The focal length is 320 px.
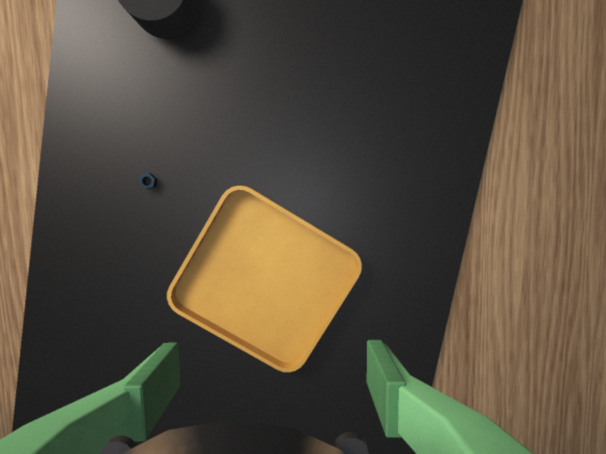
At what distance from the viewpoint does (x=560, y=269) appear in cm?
23.5

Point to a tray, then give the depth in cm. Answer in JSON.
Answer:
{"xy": [263, 279], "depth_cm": 22.7}

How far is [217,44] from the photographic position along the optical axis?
0.214 metres

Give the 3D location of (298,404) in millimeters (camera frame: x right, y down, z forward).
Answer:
(-4, 135, 240)

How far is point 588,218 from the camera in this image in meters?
0.232

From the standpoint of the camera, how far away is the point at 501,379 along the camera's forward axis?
243 millimetres

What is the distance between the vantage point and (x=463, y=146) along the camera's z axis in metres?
0.223

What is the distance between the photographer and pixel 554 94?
223mm

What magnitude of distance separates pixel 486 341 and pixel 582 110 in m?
0.181

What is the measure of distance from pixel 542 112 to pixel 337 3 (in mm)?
162

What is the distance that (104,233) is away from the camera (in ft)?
0.738

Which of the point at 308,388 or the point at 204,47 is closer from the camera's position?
the point at 204,47

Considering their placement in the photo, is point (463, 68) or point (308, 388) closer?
point (463, 68)

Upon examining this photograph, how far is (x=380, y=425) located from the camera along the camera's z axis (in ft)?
0.796

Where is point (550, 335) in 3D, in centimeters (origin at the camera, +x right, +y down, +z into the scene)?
(18.8, 8.2, 24.0)

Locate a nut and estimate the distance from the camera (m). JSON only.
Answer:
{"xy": [145, 184], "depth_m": 0.219}

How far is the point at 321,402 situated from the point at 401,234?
5.52 inches

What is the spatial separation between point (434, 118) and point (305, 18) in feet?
0.364
